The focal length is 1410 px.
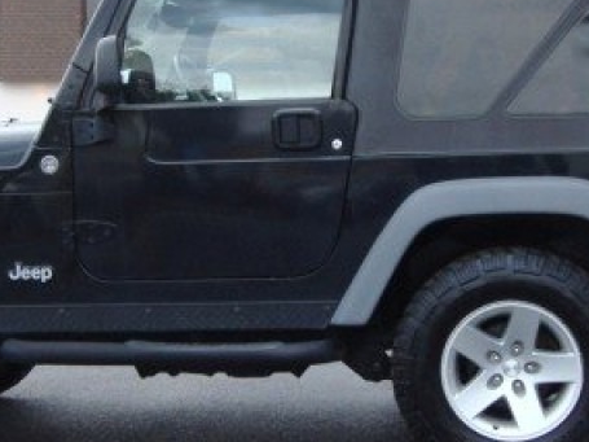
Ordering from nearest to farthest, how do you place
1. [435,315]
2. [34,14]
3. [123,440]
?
[435,315], [123,440], [34,14]

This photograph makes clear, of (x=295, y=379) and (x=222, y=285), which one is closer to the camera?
(x=222, y=285)

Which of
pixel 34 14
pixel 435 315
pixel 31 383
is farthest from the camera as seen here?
pixel 34 14

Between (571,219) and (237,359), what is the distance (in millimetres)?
1477

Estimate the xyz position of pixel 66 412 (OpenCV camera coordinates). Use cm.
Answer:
(-122, 102, 749)

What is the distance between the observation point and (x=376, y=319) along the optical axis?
19.4ft

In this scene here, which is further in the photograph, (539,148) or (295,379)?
(295,379)

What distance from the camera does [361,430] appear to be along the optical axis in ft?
22.8

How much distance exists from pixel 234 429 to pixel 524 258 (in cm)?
202

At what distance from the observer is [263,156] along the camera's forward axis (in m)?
5.81

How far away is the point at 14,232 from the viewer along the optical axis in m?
5.96

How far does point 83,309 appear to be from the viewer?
5.94 metres

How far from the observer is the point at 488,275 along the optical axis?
563 centimetres

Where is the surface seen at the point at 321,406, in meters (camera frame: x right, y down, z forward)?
(0.15, 1.00, 7.58)

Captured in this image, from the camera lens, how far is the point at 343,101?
19.0ft

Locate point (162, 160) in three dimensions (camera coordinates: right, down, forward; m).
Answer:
(-0.55, -0.25, 5.86)

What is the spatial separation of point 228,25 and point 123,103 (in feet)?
1.80

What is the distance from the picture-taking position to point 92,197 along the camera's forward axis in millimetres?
5904

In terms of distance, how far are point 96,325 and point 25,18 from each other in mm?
40044

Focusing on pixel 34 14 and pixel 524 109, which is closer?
pixel 524 109

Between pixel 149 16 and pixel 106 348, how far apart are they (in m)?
1.42

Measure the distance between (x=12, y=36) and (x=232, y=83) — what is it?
1573 inches

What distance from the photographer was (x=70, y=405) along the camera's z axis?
7.72 metres
